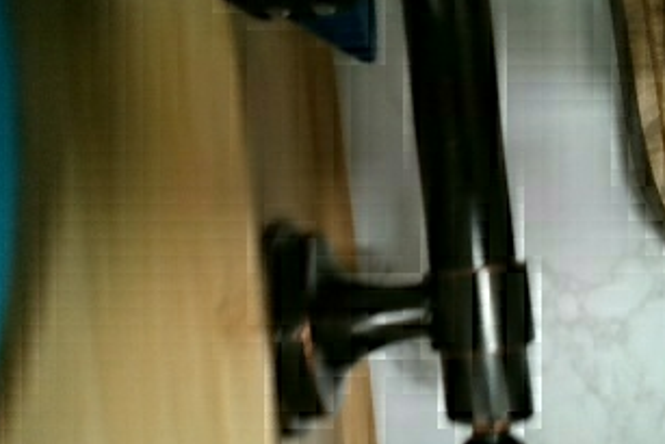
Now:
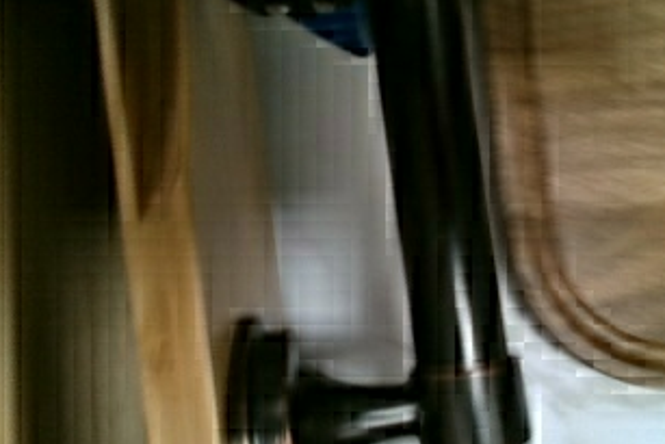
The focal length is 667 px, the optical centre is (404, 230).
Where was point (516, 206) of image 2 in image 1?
[653, 117]
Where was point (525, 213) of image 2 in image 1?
[661, 124]
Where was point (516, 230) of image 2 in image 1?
[653, 142]
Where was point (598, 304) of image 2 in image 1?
out of view
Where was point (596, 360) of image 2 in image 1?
out of view
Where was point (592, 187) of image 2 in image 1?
out of view
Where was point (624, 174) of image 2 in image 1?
out of view
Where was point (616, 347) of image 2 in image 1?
out of view
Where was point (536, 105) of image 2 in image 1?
out of view
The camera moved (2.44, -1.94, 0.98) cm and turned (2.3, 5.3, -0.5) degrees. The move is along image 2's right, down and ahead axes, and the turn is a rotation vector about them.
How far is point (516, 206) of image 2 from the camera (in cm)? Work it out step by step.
In image 1: (653, 117)
Lens distortion: small
With the camera's turn undone = (653, 117) rotated by (-2.3, -5.3, 0.5) degrees = (584, 149)
Disparity in x = 584 - 516 = 68 px
Pixels from centre = 584 - 404 = 180 px
Depth = (focal length * move right - pixels from centre * move ahead) / disparity = (667 * 2.44 - 180 * 0.98) / 68 = (1627.48 - 176.4) / 68 = 1451.08 / 68 = 21.3 cm
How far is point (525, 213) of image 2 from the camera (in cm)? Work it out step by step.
In image 1: (661, 124)
Lens distortion: small
With the camera's turn undone = (661, 124) rotated by (-2.3, -5.3, 0.5) degrees = (592, 156)
Disparity in x = 592 - 525 = 67 px
Pixels from centre = 592 - 404 = 188 px
Depth = (focal length * move right - pixels from centre * move ahead) / disparity = (667 * 2.44 - 188 * 0.98) / 67 = (1627.48 - 184.24) / 67 = 1443.24 / 67 = 21.5 cm
